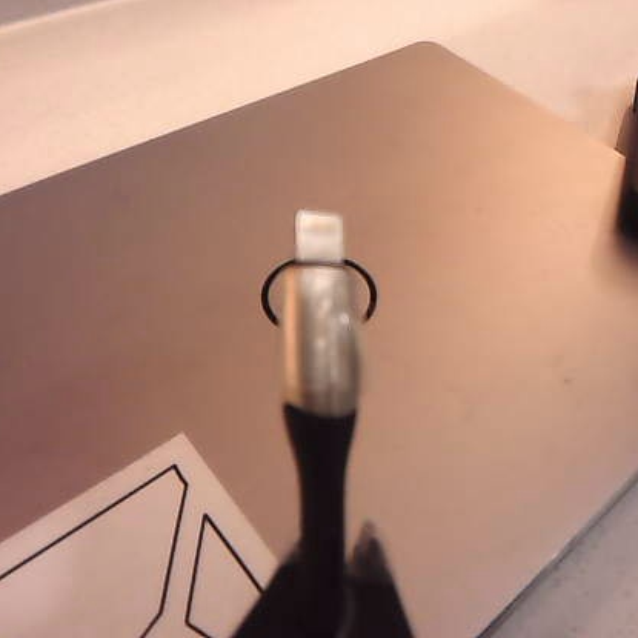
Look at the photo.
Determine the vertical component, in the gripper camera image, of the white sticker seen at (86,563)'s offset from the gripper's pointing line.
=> In the eye-in-hand camera, the up/down gap between the gripper's aim and the white sticker seen at (86,563) is 71 mm down.
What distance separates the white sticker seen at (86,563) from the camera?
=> The white sticker seen at (86,563) has a depth from the camera of 177 mm.
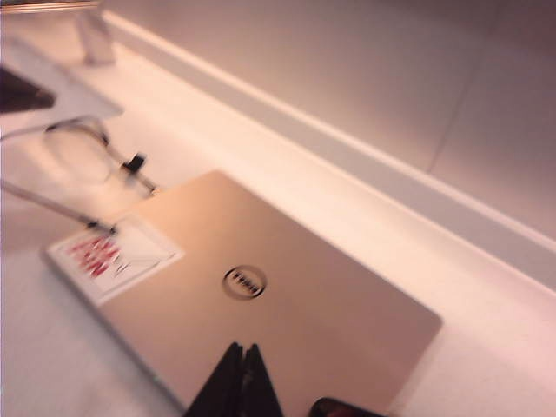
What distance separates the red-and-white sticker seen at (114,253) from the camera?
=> The red-and-white sticker seen at (114,253) has a depth from the camera of 383 mm.
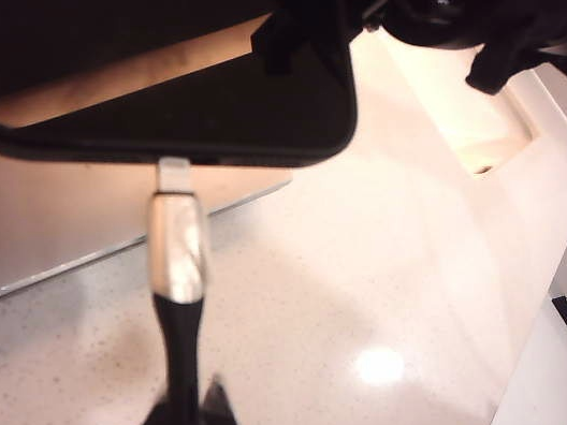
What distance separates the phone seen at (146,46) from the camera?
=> The phone seen at (146,46) has a depth from the camera of 85 mm.
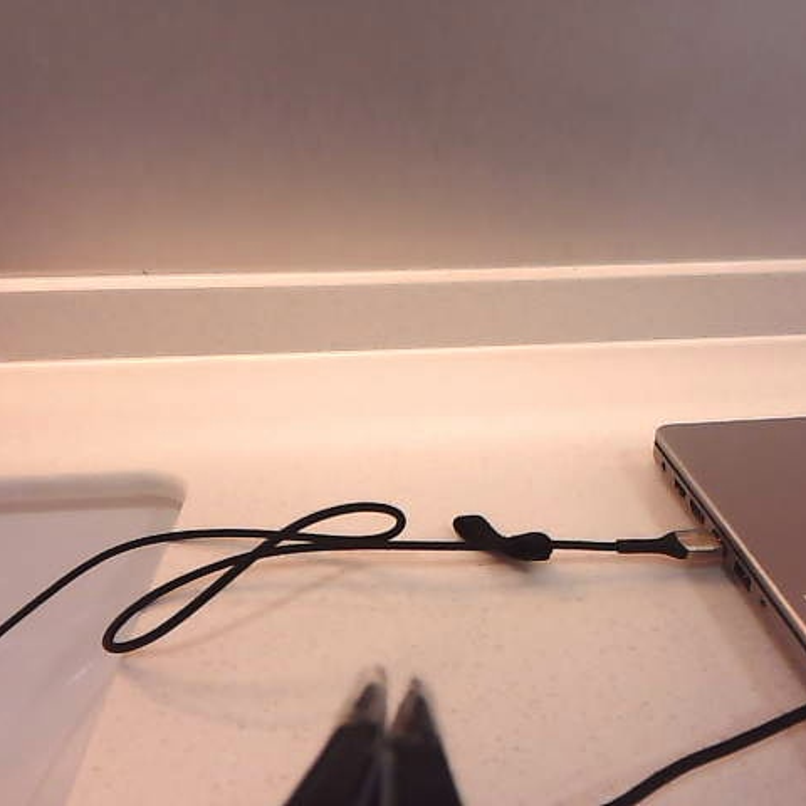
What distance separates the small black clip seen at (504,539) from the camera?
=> The small black clip seen at (504,539) has a depth from the camera of 317 mm.
